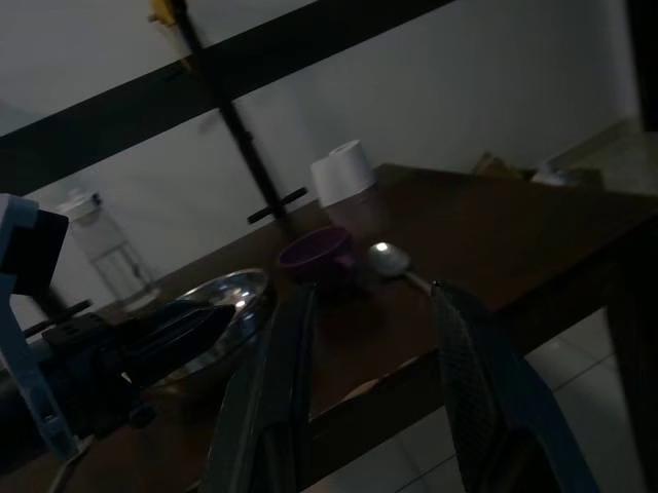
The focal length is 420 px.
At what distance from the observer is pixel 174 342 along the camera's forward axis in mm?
269

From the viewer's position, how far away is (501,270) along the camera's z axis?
384 mm

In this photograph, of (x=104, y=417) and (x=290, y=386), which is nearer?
(x=290, y=386)

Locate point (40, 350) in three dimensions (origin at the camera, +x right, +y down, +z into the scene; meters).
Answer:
(-0.158, 0.058, 0.226)

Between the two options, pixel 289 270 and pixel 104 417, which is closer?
pixel 104 417

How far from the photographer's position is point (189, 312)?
0.937ft

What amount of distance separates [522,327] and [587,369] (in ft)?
2.625

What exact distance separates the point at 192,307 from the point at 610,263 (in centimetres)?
34.7

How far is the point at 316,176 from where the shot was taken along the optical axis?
2.760 feet

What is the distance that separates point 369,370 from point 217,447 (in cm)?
27.4

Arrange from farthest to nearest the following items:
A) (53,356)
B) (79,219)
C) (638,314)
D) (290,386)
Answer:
1. (79,219)
2. (638,314)
3. (53,356)
4. (290,386)

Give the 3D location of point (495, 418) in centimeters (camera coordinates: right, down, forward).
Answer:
(2.7, 2.9, 7.0)

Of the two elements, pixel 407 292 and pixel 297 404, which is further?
pixel 407 292

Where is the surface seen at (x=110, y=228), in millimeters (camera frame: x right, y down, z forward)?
(-386, -26, 729)

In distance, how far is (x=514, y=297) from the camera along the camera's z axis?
1.127 ft

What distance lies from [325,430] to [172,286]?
53.9 centimetres

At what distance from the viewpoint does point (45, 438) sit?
0.206 m

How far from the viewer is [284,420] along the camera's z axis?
68 mm

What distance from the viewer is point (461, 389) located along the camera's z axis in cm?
8.0

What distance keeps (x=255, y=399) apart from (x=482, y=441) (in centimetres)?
4.0

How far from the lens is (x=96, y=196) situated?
0.736 meters

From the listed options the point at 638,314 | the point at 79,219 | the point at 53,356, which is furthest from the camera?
the point at 79,219
